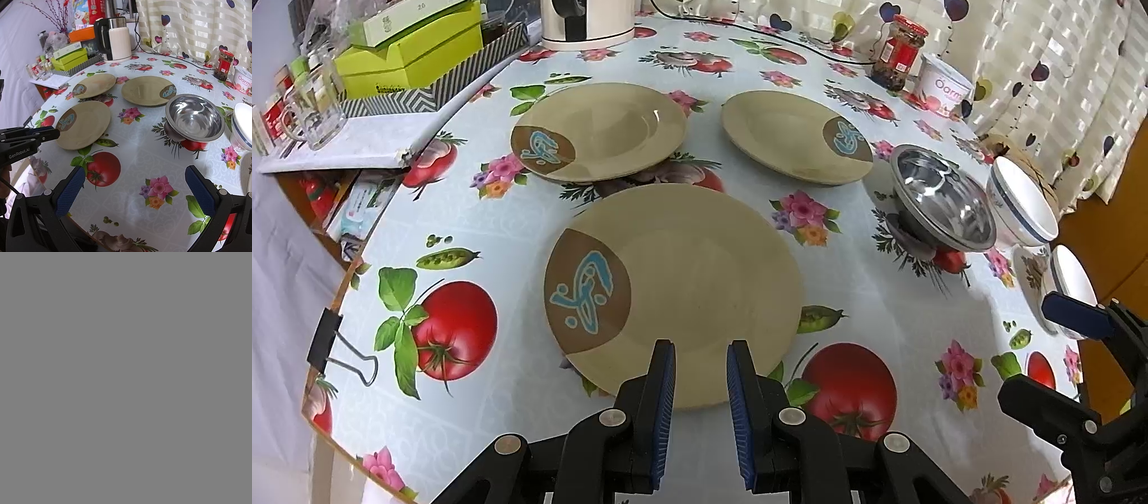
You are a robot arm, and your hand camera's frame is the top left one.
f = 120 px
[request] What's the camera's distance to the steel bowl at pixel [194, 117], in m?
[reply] ~0.241 m
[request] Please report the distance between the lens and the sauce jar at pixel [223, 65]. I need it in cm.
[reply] ~30.5 cm
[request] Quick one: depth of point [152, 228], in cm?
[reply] ~12.5 cm
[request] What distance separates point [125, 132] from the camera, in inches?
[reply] ~9.7 in
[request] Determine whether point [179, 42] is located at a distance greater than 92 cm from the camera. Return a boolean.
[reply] false
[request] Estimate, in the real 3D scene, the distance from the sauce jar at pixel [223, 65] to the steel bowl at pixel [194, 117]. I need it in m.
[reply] ~0.320 m
